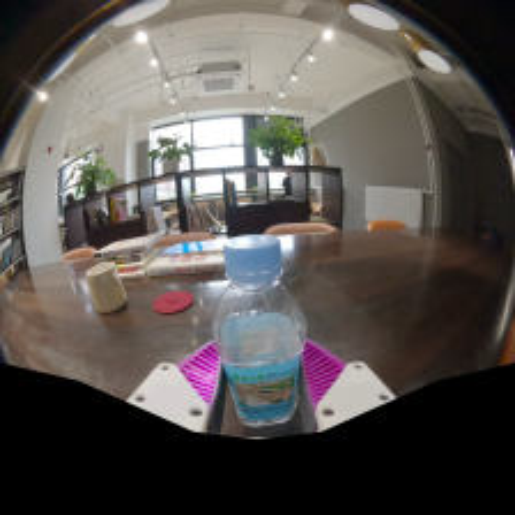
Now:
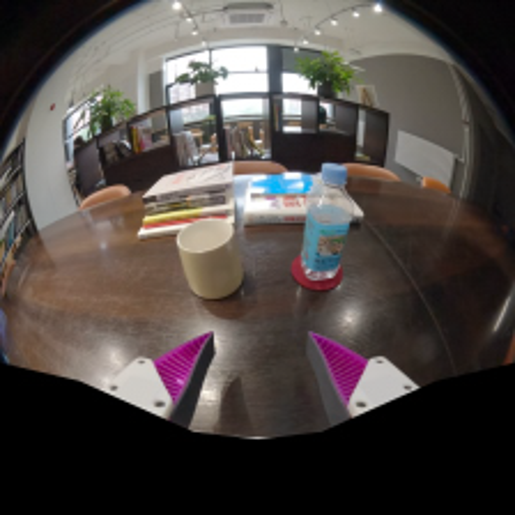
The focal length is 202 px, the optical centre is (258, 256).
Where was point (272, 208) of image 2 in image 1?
[168, 263]
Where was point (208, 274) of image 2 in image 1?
[97, 292]
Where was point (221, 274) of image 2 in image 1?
[104, 293]
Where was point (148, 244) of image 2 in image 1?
hidden
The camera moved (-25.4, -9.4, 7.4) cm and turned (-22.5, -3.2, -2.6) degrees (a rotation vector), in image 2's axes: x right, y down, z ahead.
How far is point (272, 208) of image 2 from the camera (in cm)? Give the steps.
Same point in image 1: (168, 263)
Lens distortion: too large to triangulate
Estimated depth: about 44.7 cm
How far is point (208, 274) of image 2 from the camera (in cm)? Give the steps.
Same point in image 1: (97, 292)
Lens distortion: too large to triangulate
Estimated depth: about 26.1 cm
